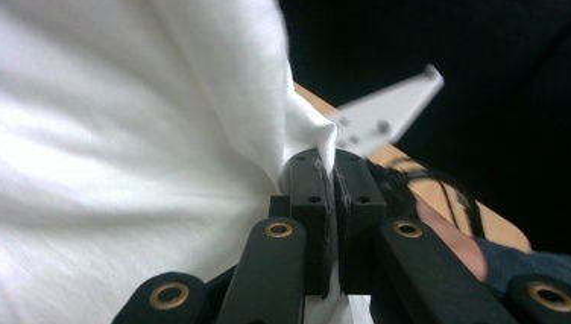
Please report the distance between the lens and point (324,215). 8.1 cm.
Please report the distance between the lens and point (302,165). 10.7 cm.
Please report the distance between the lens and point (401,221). 7.7 cm.
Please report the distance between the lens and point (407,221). 7.7 cm.
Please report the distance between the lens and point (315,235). 8.2 cm.
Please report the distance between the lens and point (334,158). 11.7 cm.
